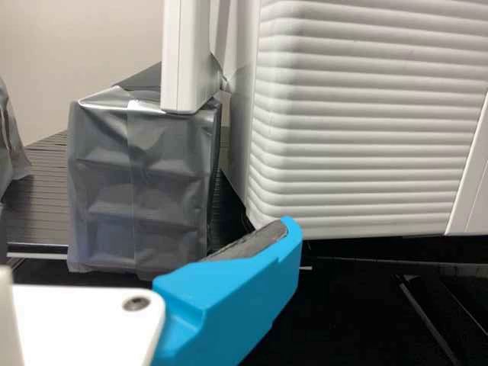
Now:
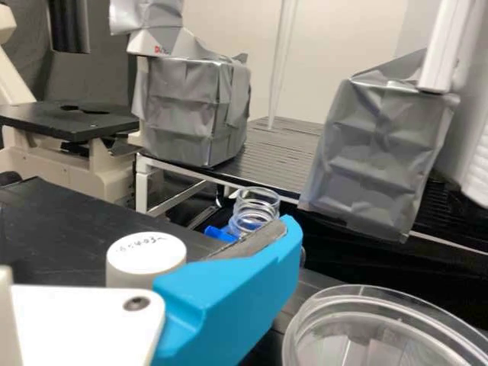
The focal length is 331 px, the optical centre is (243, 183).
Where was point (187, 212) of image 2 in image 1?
out of view
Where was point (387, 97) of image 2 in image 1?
[133, 123]
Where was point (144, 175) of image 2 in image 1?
out of view
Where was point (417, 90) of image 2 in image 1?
[164, 111]
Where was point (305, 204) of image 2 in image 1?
[77, 266]
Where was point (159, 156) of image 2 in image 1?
out of view
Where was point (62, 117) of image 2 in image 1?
out of view
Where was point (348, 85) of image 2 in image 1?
[80, 111]
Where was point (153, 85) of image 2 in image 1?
out of view
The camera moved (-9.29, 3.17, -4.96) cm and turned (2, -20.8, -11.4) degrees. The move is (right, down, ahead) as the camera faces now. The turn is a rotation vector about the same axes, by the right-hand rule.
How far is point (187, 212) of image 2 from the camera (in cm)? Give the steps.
In image 1: out of view, so can't triangulate
Depth: about 61.0 cm
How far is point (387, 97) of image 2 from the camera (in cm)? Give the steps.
In image 1: (133, 123)
Lens distortion: small
Without the rotation = (133, 123) rotated by (-2, 20.8, 11.4) degrees = (269, 129)
Parallax in x = 269 - 387 = -118 px
Pixels from centre = 269 - 243 = 26 px
Depth = (focal length * move right - pixels from centre * move ahead) / parallax = (331 * (-9.29) - 26 * (-4.96)) / (-118) = (-3074.99 - (-128.96)) / (-118) = -2946.03 / (-118) = 25.0 cm
